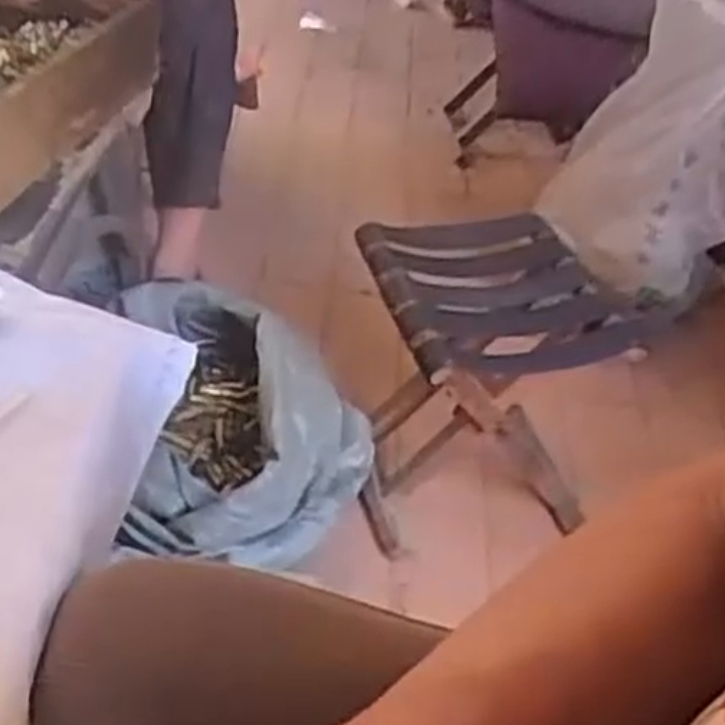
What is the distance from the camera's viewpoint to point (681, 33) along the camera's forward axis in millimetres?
1397

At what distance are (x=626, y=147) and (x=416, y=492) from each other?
1.853 feet

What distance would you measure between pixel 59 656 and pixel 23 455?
0.400ft

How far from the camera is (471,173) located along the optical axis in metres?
2.01

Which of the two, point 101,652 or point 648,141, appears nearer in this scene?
point 101,652

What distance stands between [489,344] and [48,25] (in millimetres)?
641

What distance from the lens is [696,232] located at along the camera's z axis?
148.1 cm

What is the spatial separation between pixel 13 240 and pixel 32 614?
0.60m

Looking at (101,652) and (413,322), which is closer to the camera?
(101,652)

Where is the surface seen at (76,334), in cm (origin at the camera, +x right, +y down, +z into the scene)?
(-16.8, -1.6, 59.5)

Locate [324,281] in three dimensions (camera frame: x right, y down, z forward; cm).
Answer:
(-6.4, -12.8, 165.2)

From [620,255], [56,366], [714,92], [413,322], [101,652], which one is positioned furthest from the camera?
[620,255]

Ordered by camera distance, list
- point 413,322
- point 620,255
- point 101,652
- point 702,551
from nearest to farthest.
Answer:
point 702,551, point 101,652, point 413,322, point 620,255

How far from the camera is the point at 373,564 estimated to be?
1227 mm

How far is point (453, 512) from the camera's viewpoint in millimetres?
1262

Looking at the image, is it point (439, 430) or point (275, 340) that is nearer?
point (275, 340)

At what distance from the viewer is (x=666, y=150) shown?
4.653 ft

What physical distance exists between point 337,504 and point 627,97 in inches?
27.47

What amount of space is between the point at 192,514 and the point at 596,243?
0.77 m

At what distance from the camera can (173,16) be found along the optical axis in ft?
4.01

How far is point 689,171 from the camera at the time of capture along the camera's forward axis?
1.43m

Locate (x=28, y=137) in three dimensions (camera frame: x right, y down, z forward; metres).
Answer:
(-0.333, -0.223, 1.010)

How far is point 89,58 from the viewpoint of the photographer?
1101 mm
